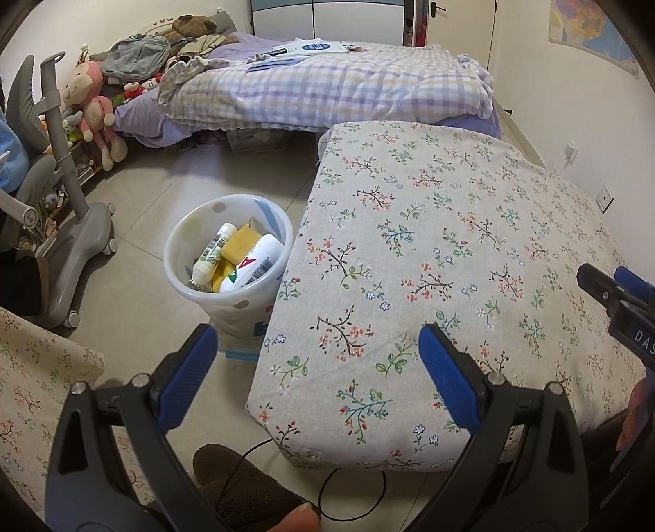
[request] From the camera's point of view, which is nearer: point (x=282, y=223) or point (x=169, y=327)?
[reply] Point (x=282, y=223)
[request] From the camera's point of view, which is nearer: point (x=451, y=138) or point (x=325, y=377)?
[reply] Point (x=325, y=377)
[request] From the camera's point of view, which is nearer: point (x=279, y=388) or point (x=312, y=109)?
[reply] Point (x=279, y=388)
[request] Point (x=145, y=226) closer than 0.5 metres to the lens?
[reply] Nope
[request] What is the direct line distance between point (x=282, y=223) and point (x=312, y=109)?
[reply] 0.433 metres
